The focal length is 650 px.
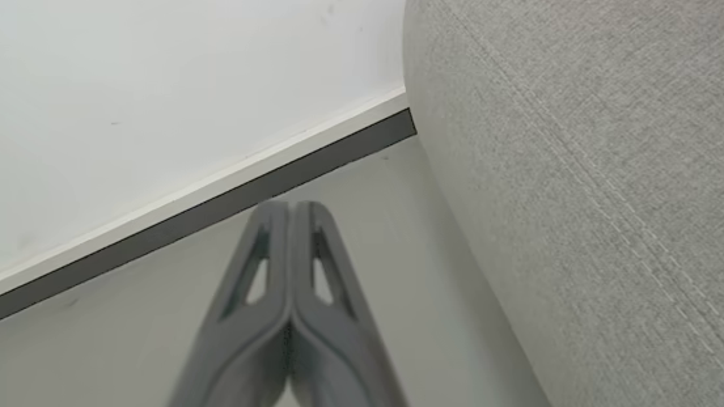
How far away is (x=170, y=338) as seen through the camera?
2.411 ft

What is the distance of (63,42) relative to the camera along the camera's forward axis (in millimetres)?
649

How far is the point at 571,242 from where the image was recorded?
0.842 feet

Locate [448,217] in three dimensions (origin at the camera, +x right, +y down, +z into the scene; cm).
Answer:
(9.0, 1.5, 71.3)

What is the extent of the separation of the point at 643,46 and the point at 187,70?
0.547 metres

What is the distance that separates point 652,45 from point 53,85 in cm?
62.5

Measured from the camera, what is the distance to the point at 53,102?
68.9 cm

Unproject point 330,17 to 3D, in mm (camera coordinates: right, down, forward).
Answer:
(-39, -206, 699)

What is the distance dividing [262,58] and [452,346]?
0.371m

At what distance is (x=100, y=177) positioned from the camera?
0.763 metres

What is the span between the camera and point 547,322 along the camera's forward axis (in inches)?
11.06

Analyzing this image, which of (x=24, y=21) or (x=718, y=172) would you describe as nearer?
(x=718, y=172)

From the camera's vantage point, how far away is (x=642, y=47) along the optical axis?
0.851 ft

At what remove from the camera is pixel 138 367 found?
2.381ft

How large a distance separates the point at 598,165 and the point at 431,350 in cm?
39.0

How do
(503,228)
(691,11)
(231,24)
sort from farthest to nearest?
(231,24) > (503,228) > (691,11)

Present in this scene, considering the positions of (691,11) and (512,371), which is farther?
(512,371)

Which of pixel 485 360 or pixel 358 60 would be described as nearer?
pixel 485 360

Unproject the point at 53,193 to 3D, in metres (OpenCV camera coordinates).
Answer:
(-0.391, -0.013, 0.763)

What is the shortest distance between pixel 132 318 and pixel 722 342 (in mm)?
713

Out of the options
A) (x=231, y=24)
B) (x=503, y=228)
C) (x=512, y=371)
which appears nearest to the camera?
(x=503, y=228)

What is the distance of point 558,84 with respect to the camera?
282 mm
